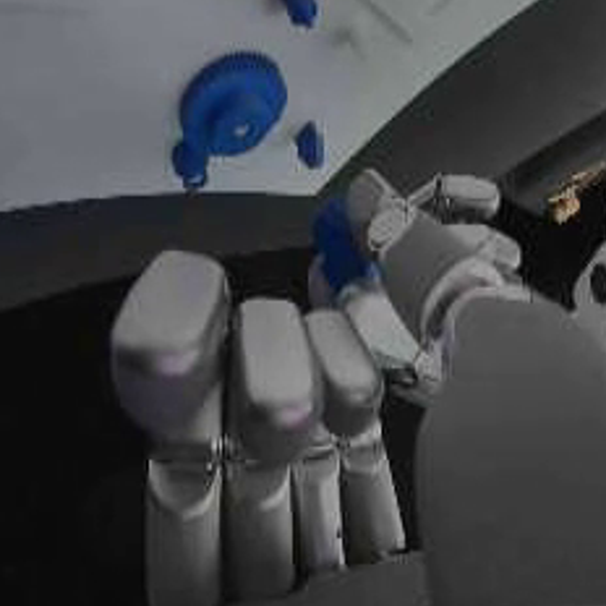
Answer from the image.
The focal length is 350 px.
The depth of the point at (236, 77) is 16.8 cm.
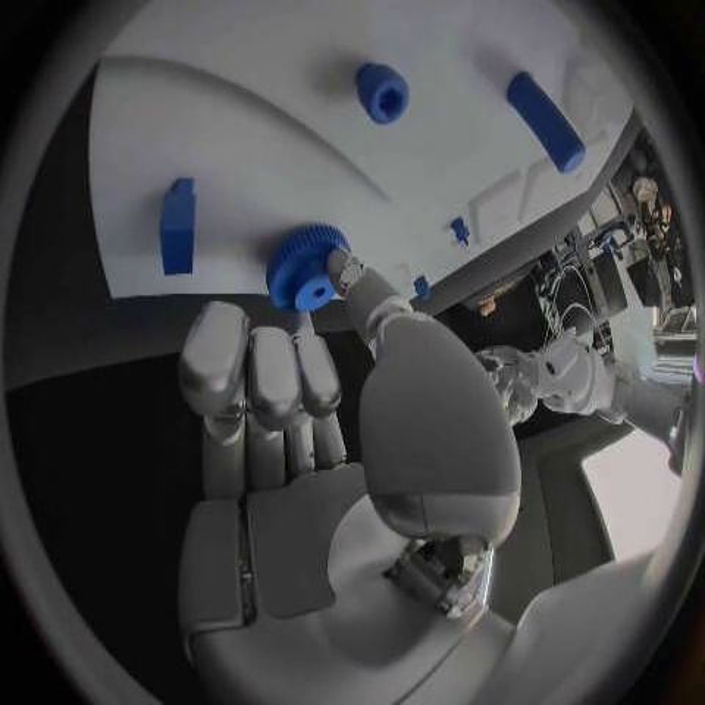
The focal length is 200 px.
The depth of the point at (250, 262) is 11.4 cm.
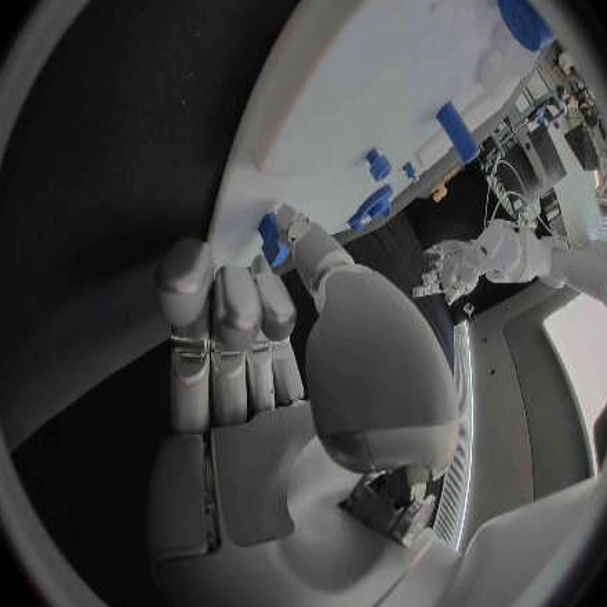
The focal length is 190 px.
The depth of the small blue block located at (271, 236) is 11.6 cm.
